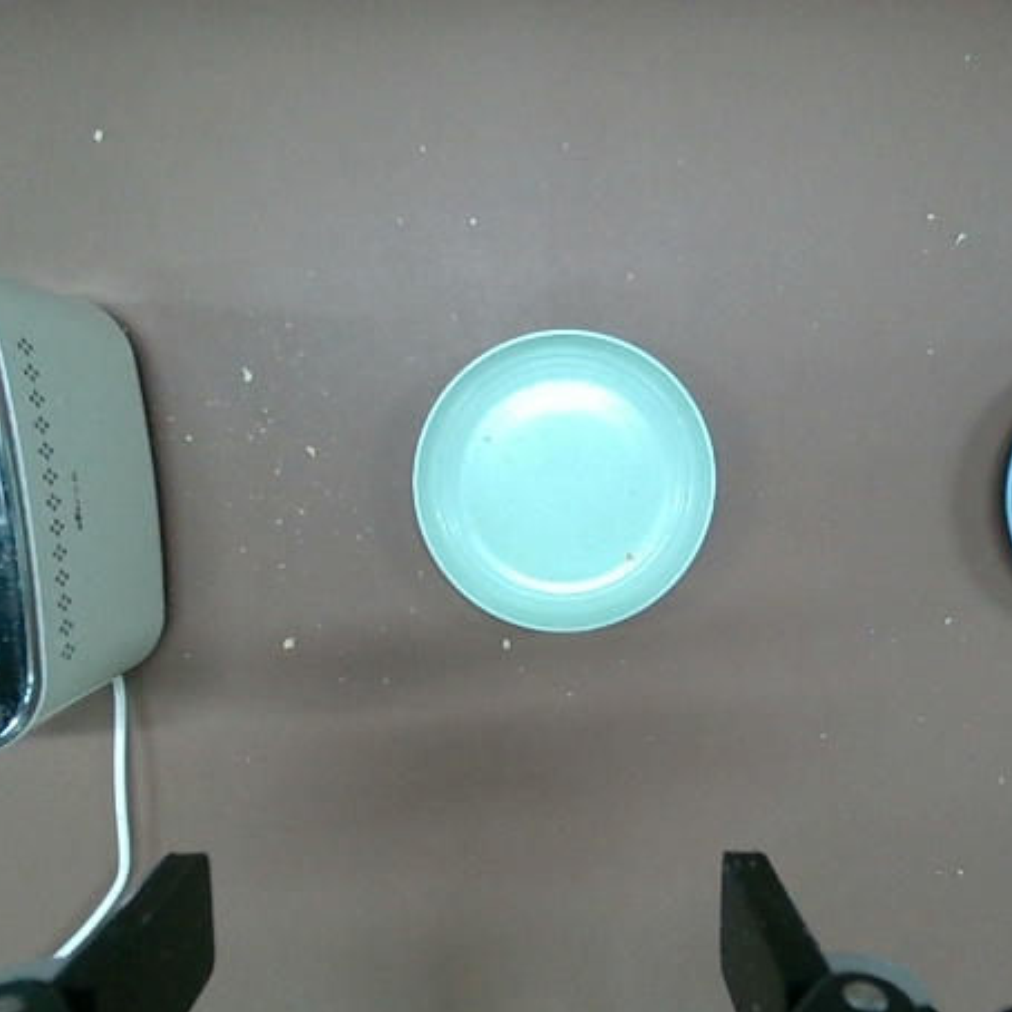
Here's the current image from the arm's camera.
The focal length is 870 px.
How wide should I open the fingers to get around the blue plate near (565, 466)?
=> 7.7 inches
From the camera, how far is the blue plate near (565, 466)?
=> 22.9 inches
